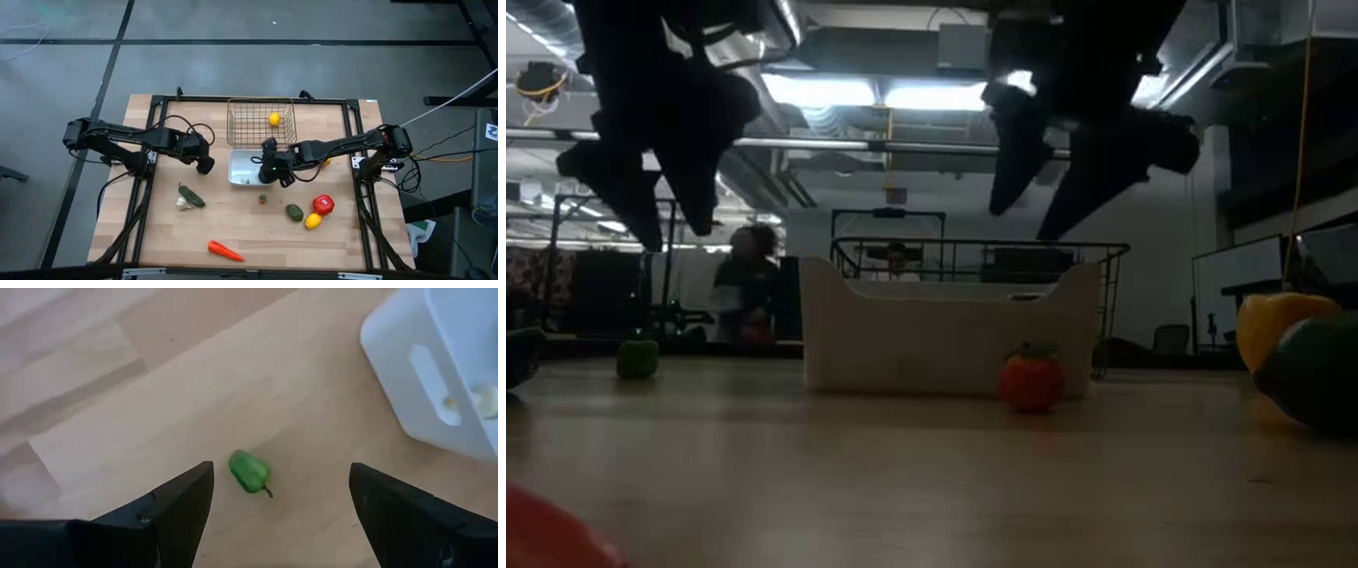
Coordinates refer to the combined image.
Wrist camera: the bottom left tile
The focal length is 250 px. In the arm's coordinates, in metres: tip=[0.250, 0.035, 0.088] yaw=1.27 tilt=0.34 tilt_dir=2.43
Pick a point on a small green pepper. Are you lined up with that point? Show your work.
Small green pepper: at (249, 472)
Spot straight below the gripper: (246, 448)
Error right in the image: about 0.000 m
Error up in the image: about -0.017 m
Image right, in the arm's axes = (cos(yaw), sin(yaw)) = (cos(1.27), sin(1.27)) = (0.296, 0.955)
Image up, in the arm's axes = (-sin(yaw), cos(yaw)) = (-0.955, 0.296)
Move = error right * image right + error up * image up = 0.000 * (0.296, 0.955) + (-0.017) * (-0.955, 0.296) = (0.016, -0.005) m
New position = tip + move = (0.250, 0.035) + (0.016, -0.005) = (0.266, 0.030) m
Length of the move = sqrt(0.016^2 + (-0.005)^2) = 0.017 m
Lined up (within 0.02 m)? 0.017 < 0.02, so yes
